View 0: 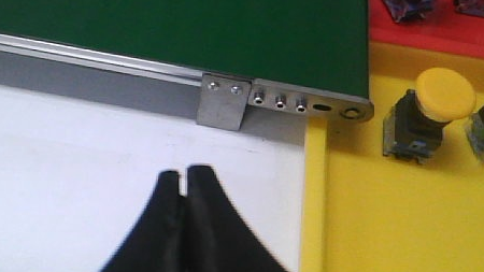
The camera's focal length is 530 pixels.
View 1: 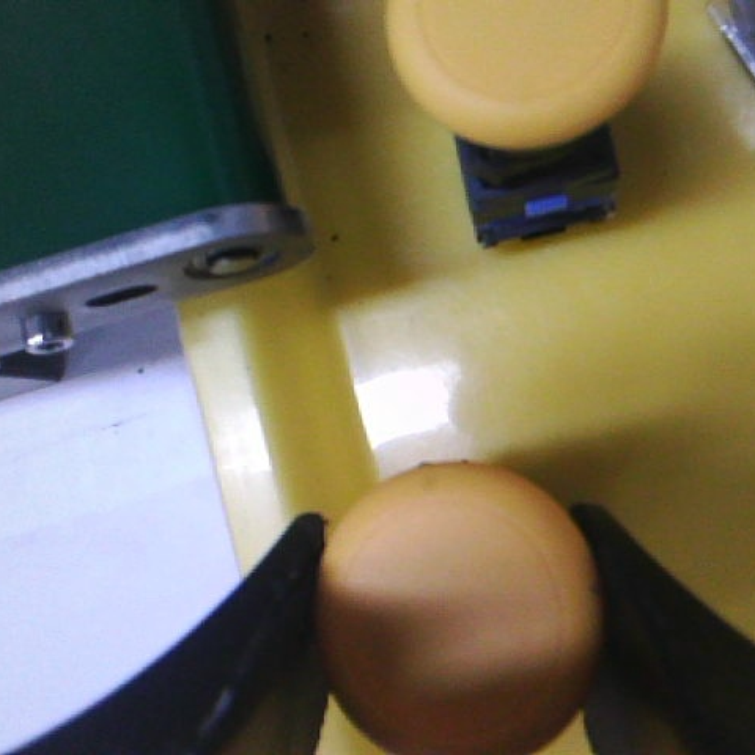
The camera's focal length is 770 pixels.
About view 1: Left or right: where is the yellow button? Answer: right
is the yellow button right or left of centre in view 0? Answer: right
